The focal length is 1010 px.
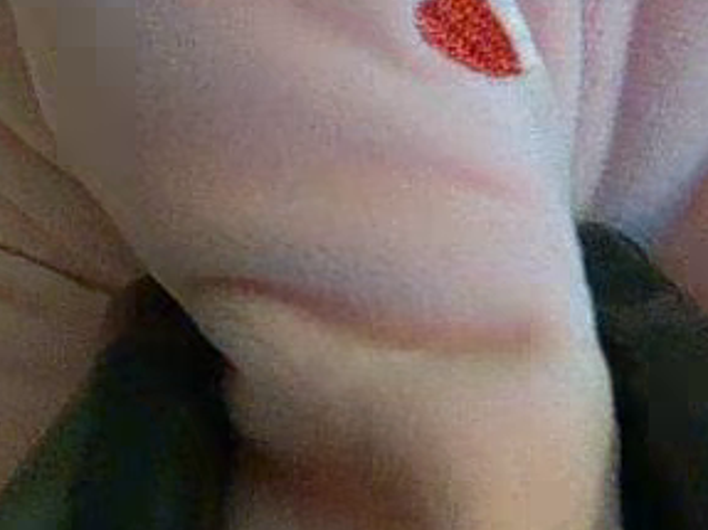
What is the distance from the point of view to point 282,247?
0.07 m

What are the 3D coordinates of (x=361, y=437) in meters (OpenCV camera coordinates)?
(0.000, 0.011, 0.065)

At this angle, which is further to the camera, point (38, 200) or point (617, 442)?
point (38, 200)

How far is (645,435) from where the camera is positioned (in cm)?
6.8

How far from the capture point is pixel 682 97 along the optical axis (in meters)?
0.09

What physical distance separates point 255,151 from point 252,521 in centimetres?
2.5

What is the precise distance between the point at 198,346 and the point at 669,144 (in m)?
0.04

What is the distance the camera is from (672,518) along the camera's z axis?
0.06m

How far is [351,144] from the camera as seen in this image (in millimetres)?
65

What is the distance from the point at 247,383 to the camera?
0.228 ft

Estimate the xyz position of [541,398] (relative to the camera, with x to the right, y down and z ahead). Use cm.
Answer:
(1.2, 0.8, 6.6)

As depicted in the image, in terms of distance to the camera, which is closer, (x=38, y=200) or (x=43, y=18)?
(x=43, y=18)

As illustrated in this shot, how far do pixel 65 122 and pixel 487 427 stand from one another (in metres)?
0.04

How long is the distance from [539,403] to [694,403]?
0.035 feet

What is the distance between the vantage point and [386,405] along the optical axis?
0.213 ft

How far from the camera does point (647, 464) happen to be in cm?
6.7
